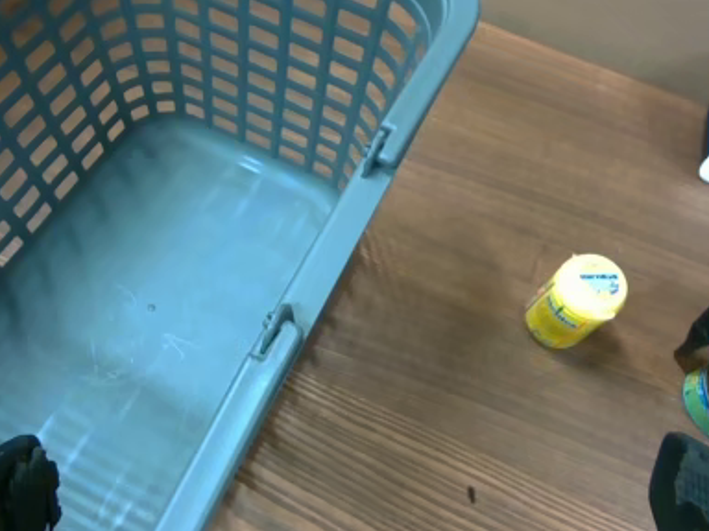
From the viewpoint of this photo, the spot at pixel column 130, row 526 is 0.42 m away.
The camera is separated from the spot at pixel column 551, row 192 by 0.63 m.
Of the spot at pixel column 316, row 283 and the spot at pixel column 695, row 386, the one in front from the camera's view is the spot at pixel column 316, row 283.
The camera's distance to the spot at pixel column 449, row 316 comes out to 0.55 m.
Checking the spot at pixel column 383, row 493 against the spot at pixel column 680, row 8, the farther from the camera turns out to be the spot at pixel column 680, row 8.
